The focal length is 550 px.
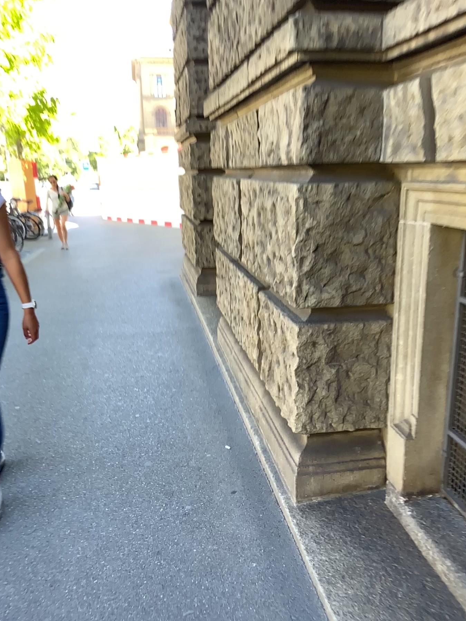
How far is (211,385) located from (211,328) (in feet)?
3.70

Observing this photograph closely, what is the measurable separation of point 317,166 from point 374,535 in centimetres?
133

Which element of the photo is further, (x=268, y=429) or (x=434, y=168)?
(x=268, y=429)

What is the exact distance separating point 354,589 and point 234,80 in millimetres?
2241

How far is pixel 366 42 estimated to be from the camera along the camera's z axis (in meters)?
1.77

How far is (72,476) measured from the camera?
260cm

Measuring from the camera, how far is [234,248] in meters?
3.10

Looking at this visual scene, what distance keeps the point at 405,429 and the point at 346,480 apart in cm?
38

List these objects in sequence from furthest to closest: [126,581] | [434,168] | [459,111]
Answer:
[126,581] → [434,168] → [459,111]

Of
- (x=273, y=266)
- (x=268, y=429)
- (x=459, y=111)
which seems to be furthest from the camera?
(x=268, y=429)

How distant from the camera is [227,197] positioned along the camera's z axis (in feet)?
10.9

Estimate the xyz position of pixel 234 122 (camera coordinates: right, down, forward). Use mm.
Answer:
(11, -1006, 2966)

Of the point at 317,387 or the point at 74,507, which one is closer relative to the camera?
the point at 317,387

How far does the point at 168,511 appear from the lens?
229cm

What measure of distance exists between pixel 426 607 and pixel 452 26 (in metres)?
1.63

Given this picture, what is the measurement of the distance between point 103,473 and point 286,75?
1905 mm

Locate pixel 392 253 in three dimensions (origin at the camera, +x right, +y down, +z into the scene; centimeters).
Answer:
(58, -21, 202)

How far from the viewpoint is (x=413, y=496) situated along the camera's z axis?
2.04 m

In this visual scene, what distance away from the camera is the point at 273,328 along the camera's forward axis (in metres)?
2.37

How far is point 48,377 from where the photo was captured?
391 centimetres

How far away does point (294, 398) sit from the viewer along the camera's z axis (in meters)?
2.14

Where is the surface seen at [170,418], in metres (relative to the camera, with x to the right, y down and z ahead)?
(-0.36, 0.62, 3.16)

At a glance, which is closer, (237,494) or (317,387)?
(317,387)
